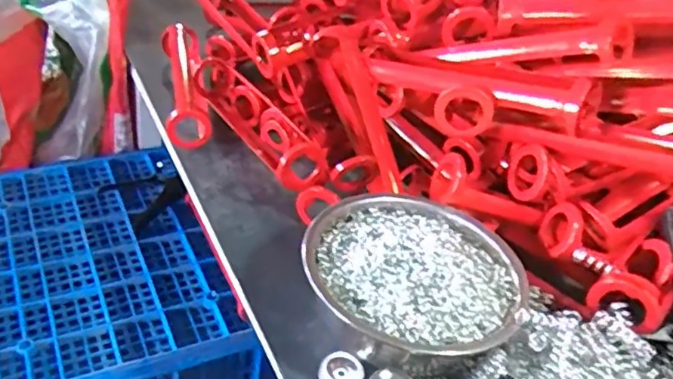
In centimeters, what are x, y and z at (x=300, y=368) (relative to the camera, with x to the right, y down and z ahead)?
(-3.0, 15.3, 50.8)

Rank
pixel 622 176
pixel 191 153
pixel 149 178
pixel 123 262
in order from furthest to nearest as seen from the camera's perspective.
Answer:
1. pixel 149 178
2. pixel 123 262
3. pixel 191 153
4. pixel 622 176

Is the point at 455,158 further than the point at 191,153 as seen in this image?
No

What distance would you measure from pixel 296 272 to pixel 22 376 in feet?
1.21

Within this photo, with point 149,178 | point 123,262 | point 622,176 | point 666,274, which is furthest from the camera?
point 149,178

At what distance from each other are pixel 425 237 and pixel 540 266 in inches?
7.57

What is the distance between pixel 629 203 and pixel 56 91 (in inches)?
39.97

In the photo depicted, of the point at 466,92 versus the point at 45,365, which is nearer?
the point at 466,92

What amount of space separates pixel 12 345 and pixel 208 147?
0.35 metres

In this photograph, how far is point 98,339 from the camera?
2.367ft

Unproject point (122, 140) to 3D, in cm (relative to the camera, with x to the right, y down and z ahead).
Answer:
(-37.6, -8.7, 103.8)

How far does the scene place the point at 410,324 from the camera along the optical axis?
470mm

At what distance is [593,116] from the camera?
1.939 ft

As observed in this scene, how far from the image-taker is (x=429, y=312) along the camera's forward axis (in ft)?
1.58

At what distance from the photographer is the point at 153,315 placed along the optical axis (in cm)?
76.3

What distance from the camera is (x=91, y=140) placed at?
1.02 metres

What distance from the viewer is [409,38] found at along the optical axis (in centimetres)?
73.1

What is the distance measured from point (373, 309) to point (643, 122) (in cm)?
32.4

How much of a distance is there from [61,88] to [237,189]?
2.157 ft

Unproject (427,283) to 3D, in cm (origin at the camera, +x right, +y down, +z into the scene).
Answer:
(7.3, 7.7, 50.4)

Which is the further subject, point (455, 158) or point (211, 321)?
point (211, 321)

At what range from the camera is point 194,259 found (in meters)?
0.85

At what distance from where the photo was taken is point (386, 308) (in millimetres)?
479
